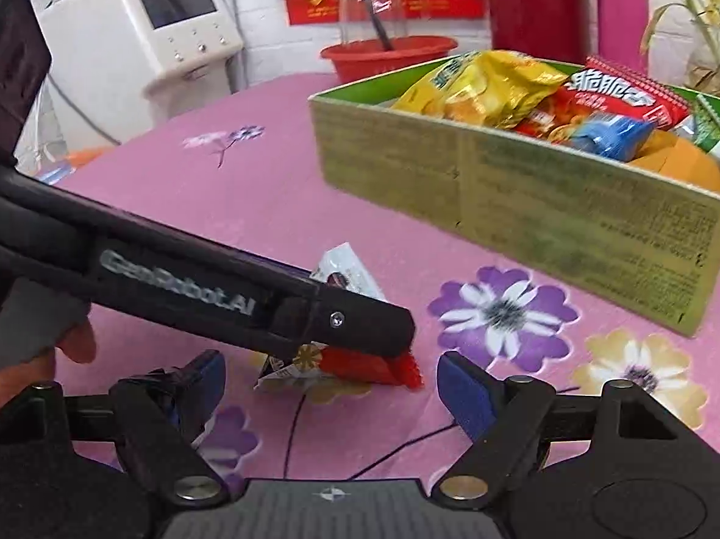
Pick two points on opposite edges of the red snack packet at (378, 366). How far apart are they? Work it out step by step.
Physical size ≈ 3.9 cm
Endpoints: (320, 358), (419, 372)
Apparent size = √((419 − 320)² + (372 − 358)²) = 100 px
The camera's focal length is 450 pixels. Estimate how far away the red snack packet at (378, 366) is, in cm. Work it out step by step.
Distance from the camera = focal length × physical size / apparent size = 450 × 3.9 / 100 = 17.6 cm
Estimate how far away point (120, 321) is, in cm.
23.9
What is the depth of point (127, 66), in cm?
69.9
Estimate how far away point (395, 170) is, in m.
0.279
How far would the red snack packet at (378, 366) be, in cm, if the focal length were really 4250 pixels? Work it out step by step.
Distance from the camera = focal length × physical size / apparent size = 4250 × 3.9 / 100 = 165.8 cm
